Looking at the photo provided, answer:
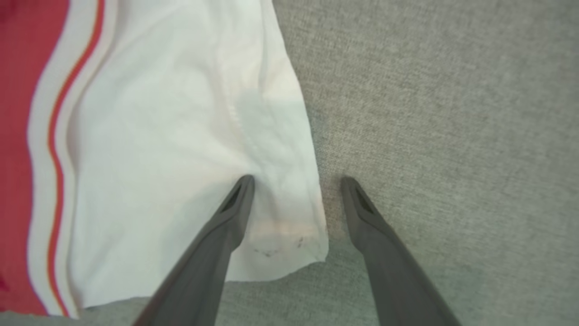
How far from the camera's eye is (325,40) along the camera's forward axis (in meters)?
0.08

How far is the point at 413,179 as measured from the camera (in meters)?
0.09

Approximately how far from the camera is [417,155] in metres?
0.09

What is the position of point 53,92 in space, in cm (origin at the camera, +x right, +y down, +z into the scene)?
(-9.6, -2.9, 8.7)

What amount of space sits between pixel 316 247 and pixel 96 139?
10.6 centimetres

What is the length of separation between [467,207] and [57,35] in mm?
183

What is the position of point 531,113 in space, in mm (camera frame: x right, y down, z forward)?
(102, -21, 88)

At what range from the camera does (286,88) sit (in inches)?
3.41

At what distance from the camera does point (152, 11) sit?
0.08m

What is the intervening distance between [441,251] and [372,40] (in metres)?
0.10

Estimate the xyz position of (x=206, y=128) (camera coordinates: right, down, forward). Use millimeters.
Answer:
(-32, -14, 89)

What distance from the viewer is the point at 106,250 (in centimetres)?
10.2

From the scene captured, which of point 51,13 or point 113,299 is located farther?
point 113,299

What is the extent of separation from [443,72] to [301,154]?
0.06 meters

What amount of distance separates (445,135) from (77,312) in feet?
0.66

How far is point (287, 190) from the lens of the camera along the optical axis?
0.307ft

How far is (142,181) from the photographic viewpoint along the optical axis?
0.313 feet

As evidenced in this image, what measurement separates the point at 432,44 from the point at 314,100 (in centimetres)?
5.1

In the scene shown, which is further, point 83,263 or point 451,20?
point 83,263

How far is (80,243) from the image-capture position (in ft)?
0.34
